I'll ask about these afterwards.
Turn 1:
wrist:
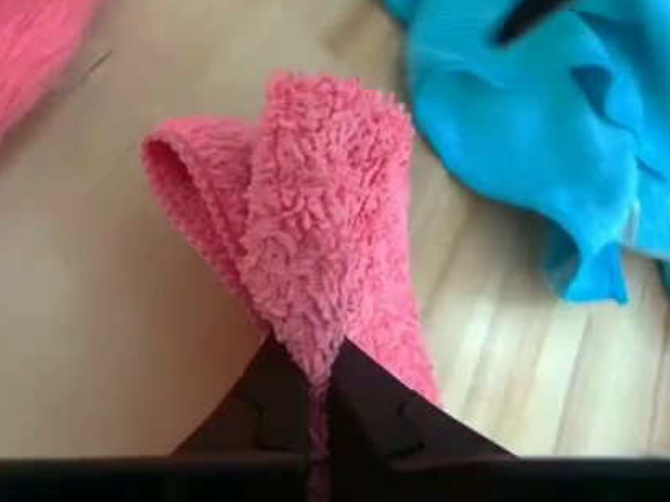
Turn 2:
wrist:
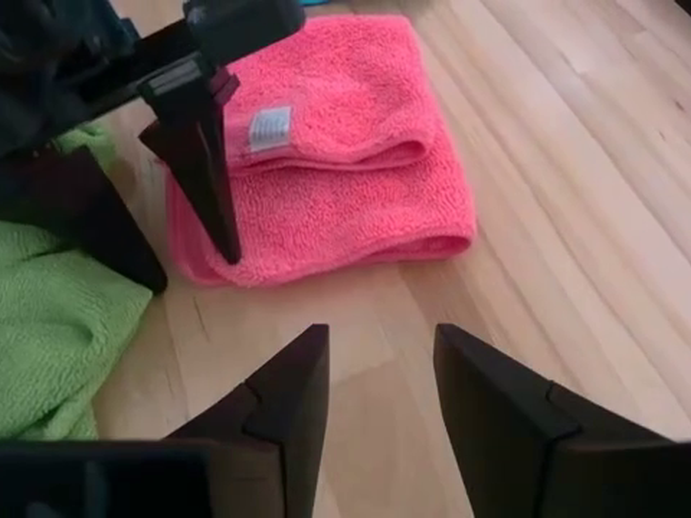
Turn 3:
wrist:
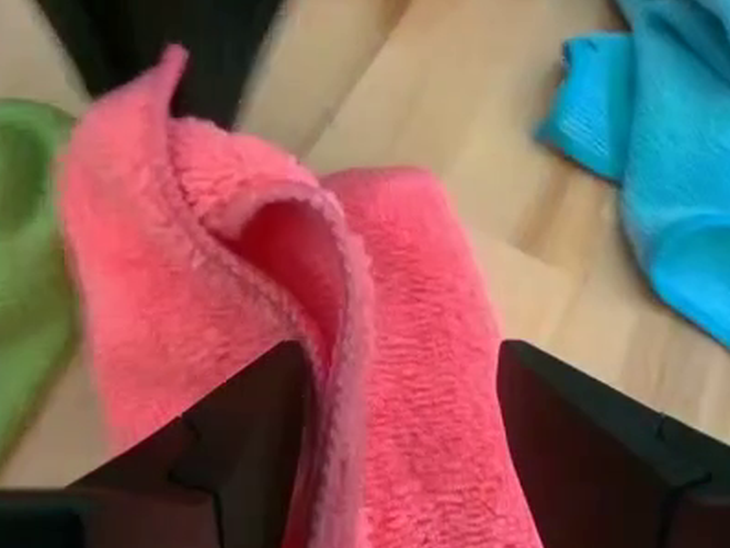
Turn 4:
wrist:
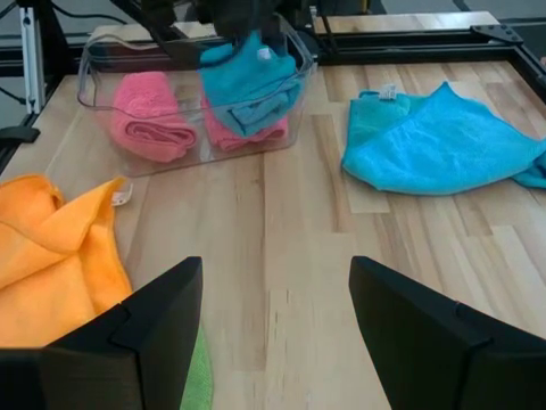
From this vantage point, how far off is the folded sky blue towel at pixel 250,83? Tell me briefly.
Roughly 42.5cm.
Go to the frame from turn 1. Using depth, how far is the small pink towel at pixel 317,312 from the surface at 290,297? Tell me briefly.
Best guess: 0.5cm.
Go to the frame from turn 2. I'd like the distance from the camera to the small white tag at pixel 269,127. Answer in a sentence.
I'd say 23.1cm.
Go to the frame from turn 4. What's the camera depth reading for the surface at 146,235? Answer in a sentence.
The surface at 146,235 sits about 38.0cm away.
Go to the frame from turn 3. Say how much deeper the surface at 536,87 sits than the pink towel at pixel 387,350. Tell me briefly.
7.1cm behind.
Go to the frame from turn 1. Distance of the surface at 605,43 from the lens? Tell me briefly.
24.1cm, roughly.
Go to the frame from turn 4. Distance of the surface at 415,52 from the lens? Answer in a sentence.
It's 59.9cm away.
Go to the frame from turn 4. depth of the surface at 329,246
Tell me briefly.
Roughly 37.2cm.
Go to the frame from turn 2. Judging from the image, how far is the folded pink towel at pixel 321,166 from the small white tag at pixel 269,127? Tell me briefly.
Roughly 3.2cm in a straight line.
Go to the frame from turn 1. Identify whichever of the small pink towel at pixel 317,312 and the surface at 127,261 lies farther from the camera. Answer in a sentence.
I think the surface at 127,261.
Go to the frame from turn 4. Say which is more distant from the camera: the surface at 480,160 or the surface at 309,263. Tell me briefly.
The surface at 480,160, by depth.
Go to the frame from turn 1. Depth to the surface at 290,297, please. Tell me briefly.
About 9.0cm.
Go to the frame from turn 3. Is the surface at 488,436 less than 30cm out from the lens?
Yes.
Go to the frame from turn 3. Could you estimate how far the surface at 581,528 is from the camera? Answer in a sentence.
The depth is 7.9cm.
